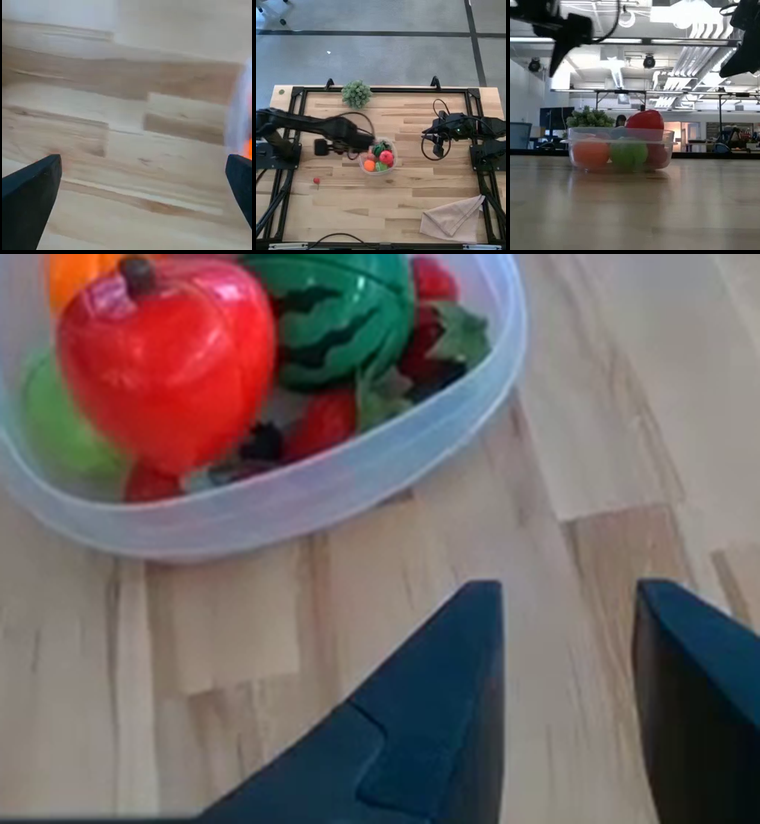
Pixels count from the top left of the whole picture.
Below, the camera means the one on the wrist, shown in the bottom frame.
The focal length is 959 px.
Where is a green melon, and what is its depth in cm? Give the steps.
Location: (327, 282)
Opposite edges: (278, 313), (408, 276)
Apparent size = sqrt((408 - 278)**2 + (313 - 276)**2) = 135 px
True size ~ 4.3 cm
Depth = focal length * true size / apparent size = 959 * 4.3 / 135 = 30.5 cm
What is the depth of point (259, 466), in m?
0.288
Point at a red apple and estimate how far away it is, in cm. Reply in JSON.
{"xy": [163, 346], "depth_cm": 24.8}
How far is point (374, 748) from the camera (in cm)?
6.7
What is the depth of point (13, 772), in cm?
26.7
